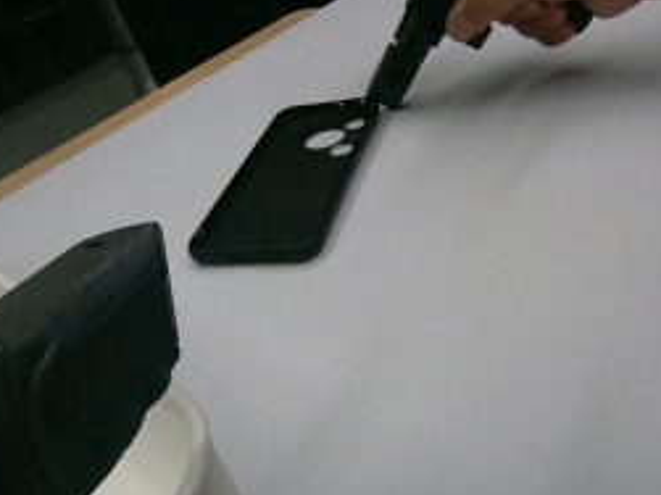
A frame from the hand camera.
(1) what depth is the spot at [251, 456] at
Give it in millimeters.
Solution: Depth: 212 mm.
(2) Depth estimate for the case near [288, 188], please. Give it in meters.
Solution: The depth is 0.359 m.
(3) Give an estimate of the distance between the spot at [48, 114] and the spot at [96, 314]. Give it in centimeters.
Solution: I'd say 189.2 cm.
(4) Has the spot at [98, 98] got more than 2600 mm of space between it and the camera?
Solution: no
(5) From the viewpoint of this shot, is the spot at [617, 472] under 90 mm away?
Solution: no
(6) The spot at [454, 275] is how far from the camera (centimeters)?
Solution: Maybe 26.0 cm.
